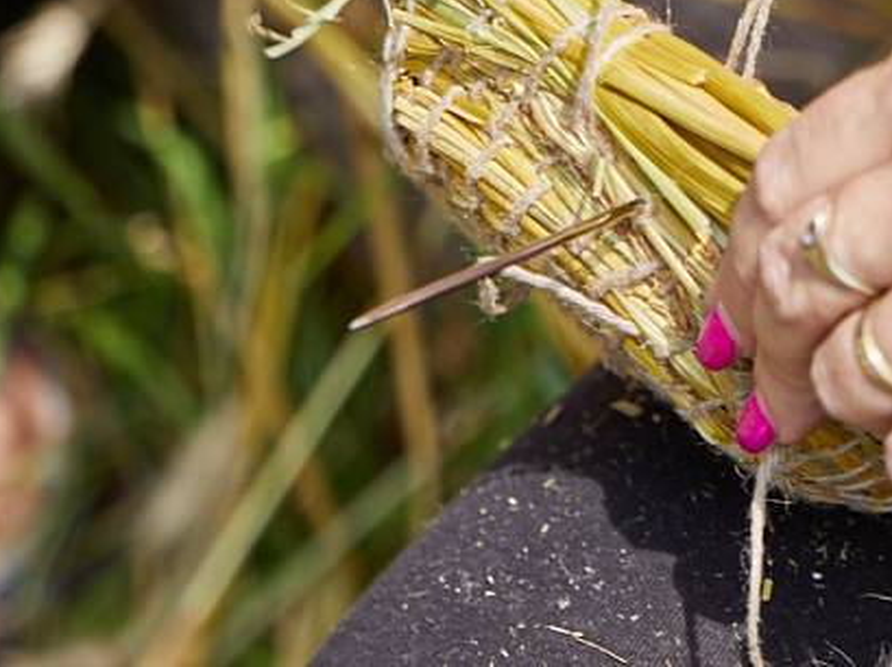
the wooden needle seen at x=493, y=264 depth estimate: 18.7 in
